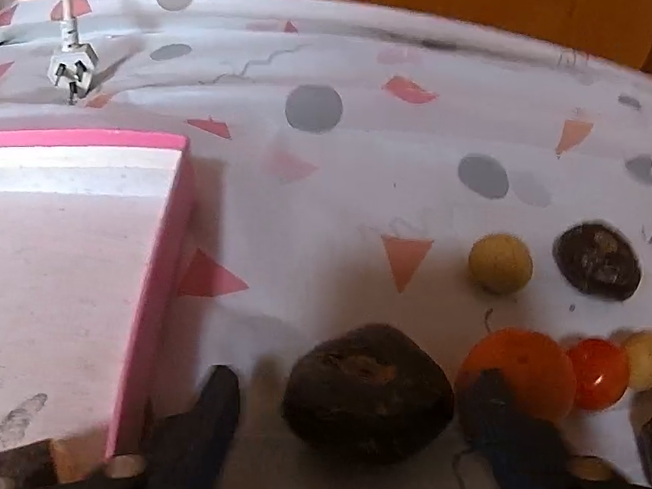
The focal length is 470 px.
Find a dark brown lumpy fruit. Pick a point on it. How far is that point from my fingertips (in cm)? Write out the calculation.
Where the fingertips would meet: pixel (353, 371), depth ~ 13.1 cm
Dark brown lumpy fruit: pixel (365, 415), depth ~ 11.6 cm
Forward = object depth - fingertip depth = 11.6 - 13.1 = -1.5 cm
Right of the fingertips ~ 0.3 cm
Down from the fingertips ~ 0.8 cm
Total distance = sqrt(forward**2 + right**2 + down**2) = sqrt((-1.5)**2 + 0.3**2 + 0.8**2) = 1.7 cm
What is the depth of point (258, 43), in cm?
30.5
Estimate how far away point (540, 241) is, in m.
0.222
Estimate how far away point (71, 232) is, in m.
0.162
